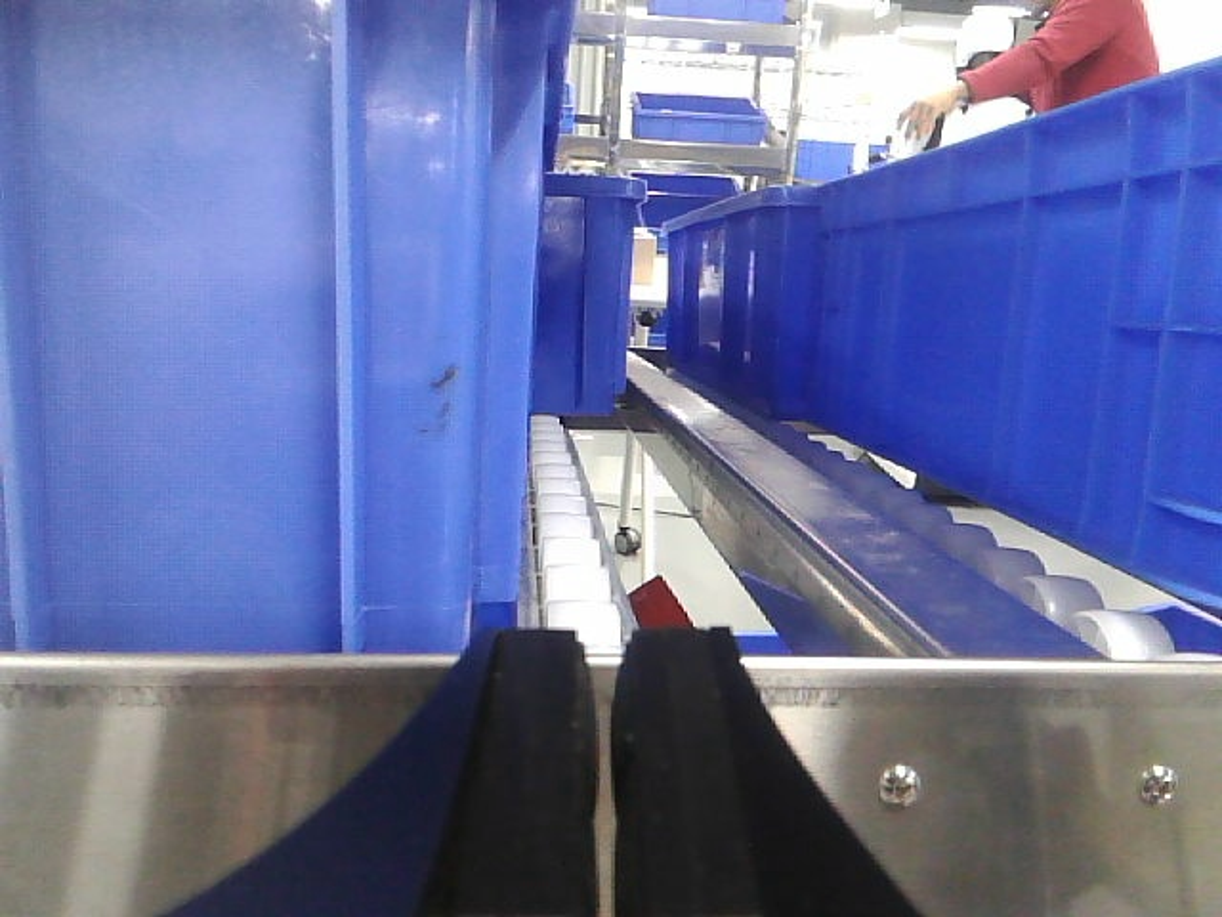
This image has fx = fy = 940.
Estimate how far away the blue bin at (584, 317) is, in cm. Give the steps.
Real span ≈ 18.2 cm
Endpoints: (577, 414), (595, 176)
Apparent span = sqrt((595 - 577)^2 + (414 - 176)^2) = 239 px
Distance from the camera = focal length * real span / apparent span = 940 * 18.2 / 239 = 71.6 cm
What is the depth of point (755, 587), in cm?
44.5
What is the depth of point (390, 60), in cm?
19.0
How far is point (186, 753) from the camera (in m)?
0.185
